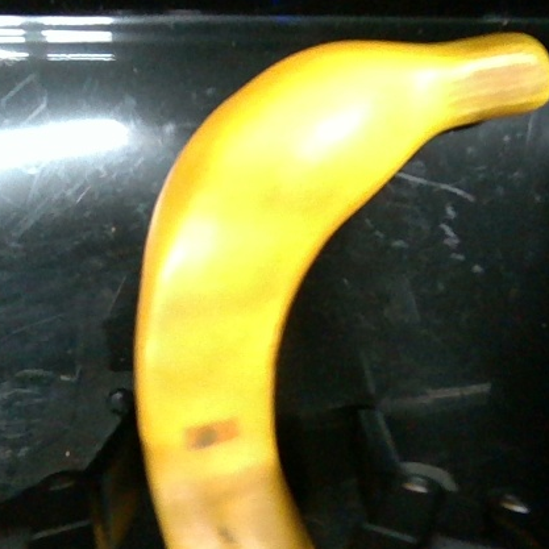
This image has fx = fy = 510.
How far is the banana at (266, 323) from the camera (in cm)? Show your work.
Real span ≈ 12.9 cm
Opposite edges: (161, 536), (405, 44)
Span in pixels = √((405 − 161)² + (536 − 44)²) = 549 px
Depth = focal length × real span / span in pixels = 510 × 12.9 / 549 = 12.0 cm
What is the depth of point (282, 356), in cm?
14.9
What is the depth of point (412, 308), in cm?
14.6
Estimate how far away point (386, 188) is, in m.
0.138
